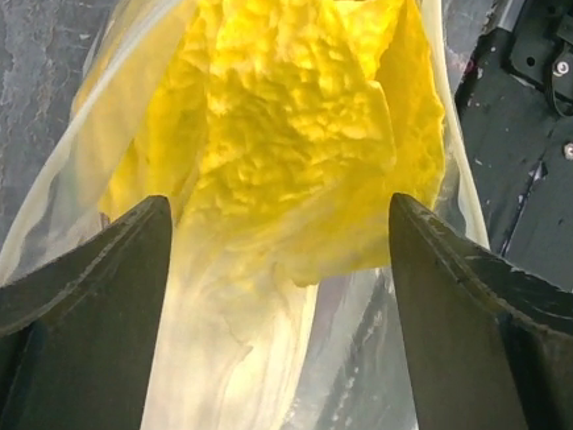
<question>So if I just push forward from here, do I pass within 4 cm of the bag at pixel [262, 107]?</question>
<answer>Yep</answer>
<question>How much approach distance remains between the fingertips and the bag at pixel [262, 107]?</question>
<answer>Around 0.008 m</answer>
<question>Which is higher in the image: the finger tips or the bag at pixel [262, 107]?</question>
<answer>The bag at pixel [262, 107]</answer>
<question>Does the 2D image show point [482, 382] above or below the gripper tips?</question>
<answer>Below</answer>
